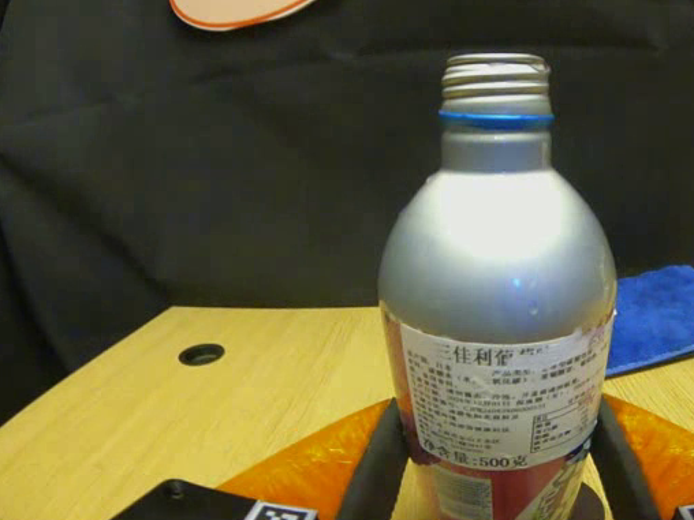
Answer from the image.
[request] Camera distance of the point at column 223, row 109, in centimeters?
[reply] Roughly 43.0 centimeters
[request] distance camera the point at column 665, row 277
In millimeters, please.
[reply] Roughly 348 millimeters
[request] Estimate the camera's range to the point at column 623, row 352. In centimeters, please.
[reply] Roughly 27.2 centimeters
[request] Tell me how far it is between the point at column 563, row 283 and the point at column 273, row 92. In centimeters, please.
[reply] Roughly 40.3 centimeters
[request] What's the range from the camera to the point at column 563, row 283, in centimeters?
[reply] Roughly 8.2 centimeters
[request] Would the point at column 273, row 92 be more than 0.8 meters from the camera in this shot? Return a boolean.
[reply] False
